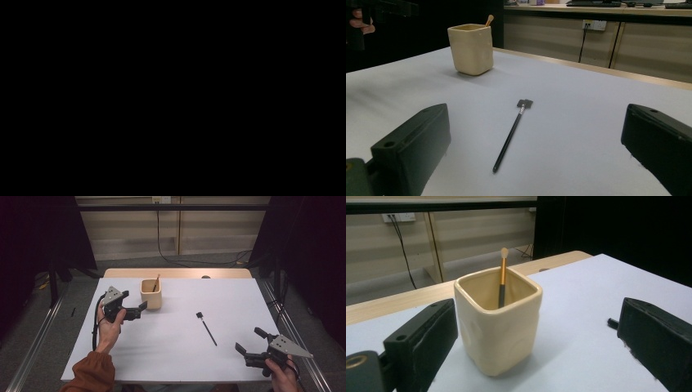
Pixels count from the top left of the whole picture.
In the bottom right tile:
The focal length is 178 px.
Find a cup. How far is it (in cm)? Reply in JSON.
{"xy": [497, 322], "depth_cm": 16.8}
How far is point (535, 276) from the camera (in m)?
0.457
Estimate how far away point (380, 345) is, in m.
0.253
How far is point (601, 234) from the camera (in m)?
1.208
